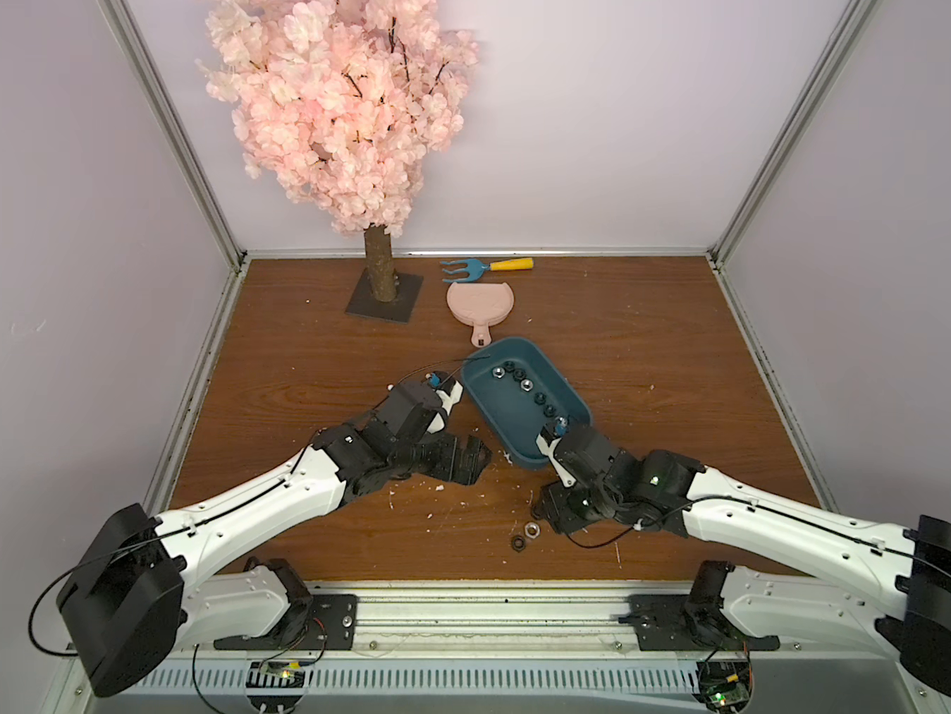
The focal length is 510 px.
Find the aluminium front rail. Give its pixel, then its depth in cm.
(391, 621), 76.5 cm
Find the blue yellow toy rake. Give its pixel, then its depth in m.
(471, 271), 1.192 m
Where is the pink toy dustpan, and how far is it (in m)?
(480, 306), 1.133 m
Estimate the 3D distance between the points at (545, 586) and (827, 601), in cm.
38.6
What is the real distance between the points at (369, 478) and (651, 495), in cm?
31.3
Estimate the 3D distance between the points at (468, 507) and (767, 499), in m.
0.477
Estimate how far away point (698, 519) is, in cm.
52.6
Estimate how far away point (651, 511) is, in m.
0.558
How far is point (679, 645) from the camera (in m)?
0.725
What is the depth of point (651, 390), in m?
1.000
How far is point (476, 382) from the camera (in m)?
1.006
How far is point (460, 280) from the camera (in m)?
1.184
